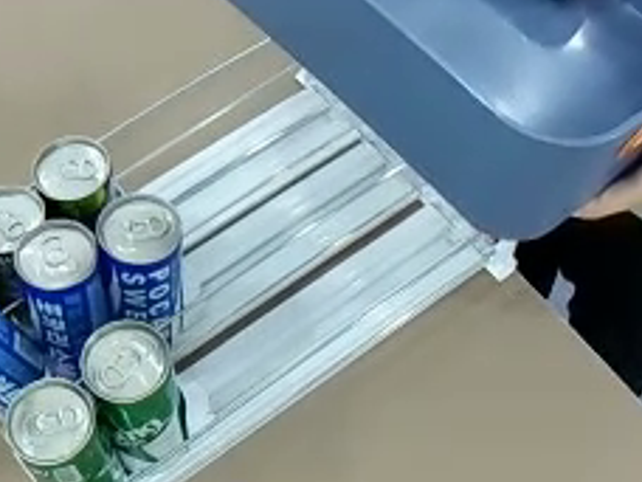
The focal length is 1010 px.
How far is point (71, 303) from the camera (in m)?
0.604
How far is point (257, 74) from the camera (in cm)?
82.0
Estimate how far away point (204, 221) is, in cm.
76.2
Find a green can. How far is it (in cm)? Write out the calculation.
Location: (52, 421)
Opposite edges: (35, 475), (97, 427)
Size in pixels = sqrt((97 - 35)**2 + (475 - 427)**2) = 78 px
Actual size ~ 4.4 cm
Distance = focal length * actual size / size in pixels = 1010 * 4.4 / 78 = 57.0 cm
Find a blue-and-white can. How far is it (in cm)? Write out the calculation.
Location: (60, 255)
Opposite edges: (31, 310), (104, 287)
Size in pixels = sqrt((104 - 31)**2 + (310 - 287)**2) = 77 px
Actual size ~ 4.6 cm
Distance = focal length * actual size / size in pixels = 1010 * 4.6 / 77 = 60.3 cm
